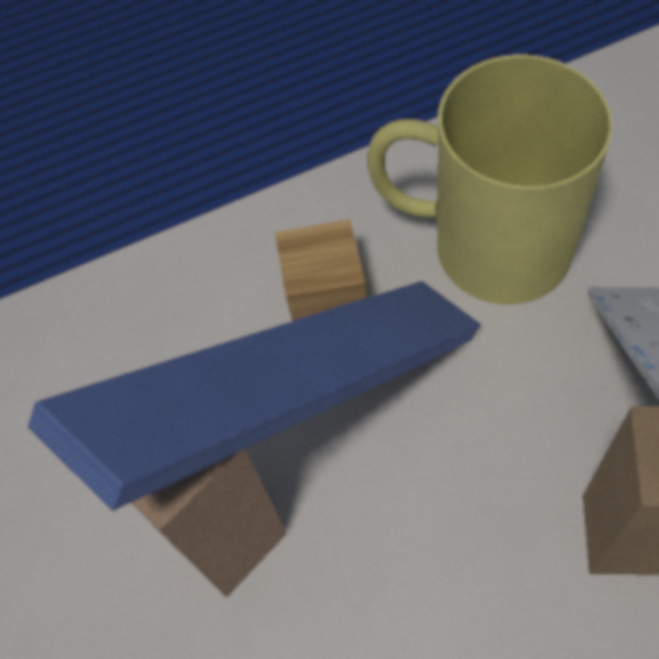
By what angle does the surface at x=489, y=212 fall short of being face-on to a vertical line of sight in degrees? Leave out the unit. 89
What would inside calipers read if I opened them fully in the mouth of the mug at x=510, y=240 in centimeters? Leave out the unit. 8.1
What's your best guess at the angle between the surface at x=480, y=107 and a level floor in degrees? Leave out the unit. 89
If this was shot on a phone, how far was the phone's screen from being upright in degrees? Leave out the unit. 61
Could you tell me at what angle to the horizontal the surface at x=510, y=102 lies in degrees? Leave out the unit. 89
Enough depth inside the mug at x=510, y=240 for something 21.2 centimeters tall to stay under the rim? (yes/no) no
